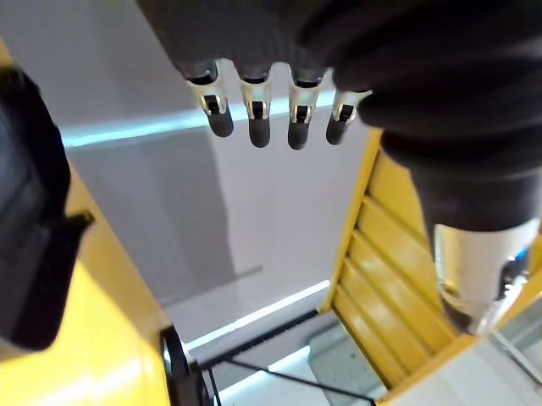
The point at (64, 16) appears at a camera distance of 42.4 cm.
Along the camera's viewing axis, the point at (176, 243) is 83.4 cm out.
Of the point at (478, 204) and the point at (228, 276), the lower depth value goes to the point at (478, 204).
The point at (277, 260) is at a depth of 114.2 cm.
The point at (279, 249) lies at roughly 109.6 cm from the camera.
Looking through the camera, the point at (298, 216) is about 100.7 cm away.
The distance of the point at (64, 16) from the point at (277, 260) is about 94.5 cm.
